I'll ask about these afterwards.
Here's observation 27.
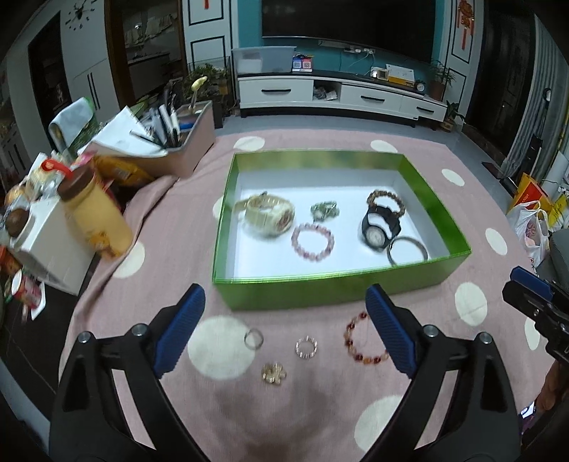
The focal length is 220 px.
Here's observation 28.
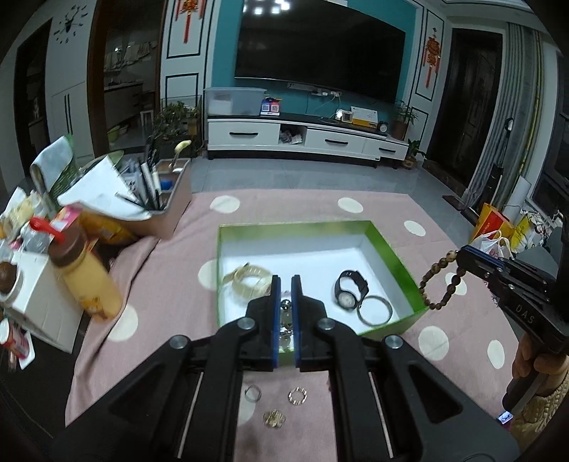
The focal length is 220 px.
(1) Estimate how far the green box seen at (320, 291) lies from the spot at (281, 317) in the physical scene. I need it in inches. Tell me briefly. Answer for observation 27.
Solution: ~2.3 inches
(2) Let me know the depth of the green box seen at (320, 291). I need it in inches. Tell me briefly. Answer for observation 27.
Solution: Its depth is about 7.5 inches.
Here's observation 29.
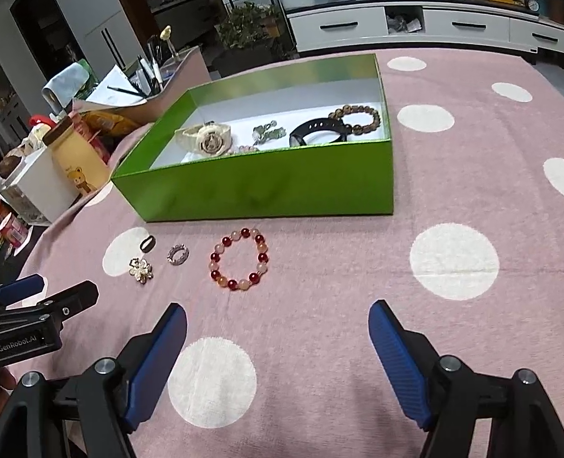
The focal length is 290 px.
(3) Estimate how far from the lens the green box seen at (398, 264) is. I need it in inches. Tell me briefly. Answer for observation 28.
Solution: The green box seen at (398, 264) sits about 12.4 inches away.
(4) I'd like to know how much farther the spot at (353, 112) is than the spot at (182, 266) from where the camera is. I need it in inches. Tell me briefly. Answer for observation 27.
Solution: Approximately 56.8 inches.
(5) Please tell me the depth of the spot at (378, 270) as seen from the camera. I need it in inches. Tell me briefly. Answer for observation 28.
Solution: Depth: 14.4 inches.
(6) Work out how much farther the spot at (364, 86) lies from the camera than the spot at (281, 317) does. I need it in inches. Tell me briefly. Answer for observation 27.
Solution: Something like 49.7 inches.
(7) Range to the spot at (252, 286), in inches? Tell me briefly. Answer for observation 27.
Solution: The camera is 6.8 inches from the spot at (252, 286).
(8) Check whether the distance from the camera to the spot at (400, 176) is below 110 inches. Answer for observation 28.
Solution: yes
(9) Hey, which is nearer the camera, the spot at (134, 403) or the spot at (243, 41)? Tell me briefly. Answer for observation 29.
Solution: The spot at (134, 403) is closest.
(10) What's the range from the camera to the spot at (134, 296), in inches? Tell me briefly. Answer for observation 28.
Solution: Approximately 10.8 inches.
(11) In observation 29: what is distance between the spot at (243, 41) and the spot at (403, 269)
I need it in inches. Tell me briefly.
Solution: Somewhere around 80.6 inches.
